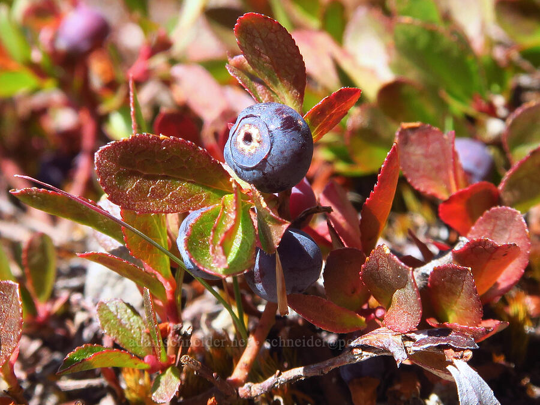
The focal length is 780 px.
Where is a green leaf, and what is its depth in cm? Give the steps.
Location: (160, 174)
Edge pixels: (95, 165), (231, 185)
Apparent size = √((231 − 95)² + (185 − 165)²) = 137 px
Actual size ≈ 1.3 cm
Distance = focal length × actual size ÷ apparent size = 780 × 1.3 ÷ 137 = 7.4 cm
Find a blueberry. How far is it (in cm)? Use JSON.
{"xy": [270, 147], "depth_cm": 6.9}
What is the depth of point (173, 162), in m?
0.072
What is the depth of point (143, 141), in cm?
7.0
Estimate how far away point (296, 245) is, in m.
0.074
